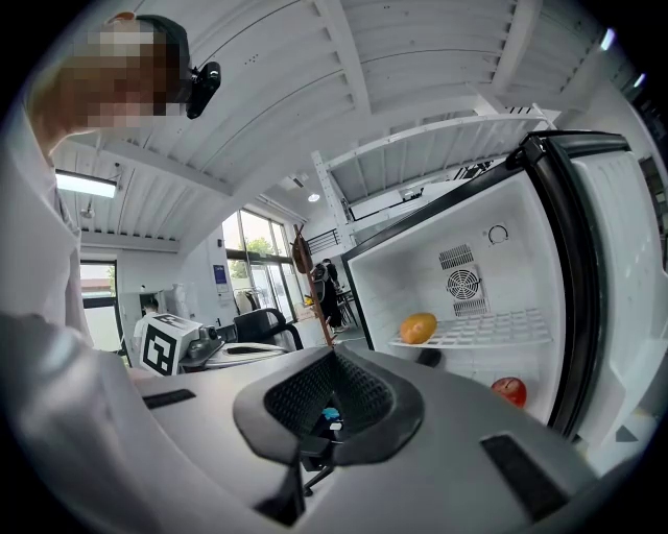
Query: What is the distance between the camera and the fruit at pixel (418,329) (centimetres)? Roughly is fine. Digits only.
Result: 31
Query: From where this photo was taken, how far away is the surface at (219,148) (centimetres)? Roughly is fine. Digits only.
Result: 121
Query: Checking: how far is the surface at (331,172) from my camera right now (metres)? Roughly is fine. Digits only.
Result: 0.88
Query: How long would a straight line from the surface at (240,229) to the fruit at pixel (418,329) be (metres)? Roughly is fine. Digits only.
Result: 5.13
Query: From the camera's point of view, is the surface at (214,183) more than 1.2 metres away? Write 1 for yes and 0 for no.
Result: 1
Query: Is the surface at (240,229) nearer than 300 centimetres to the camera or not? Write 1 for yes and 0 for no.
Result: 0
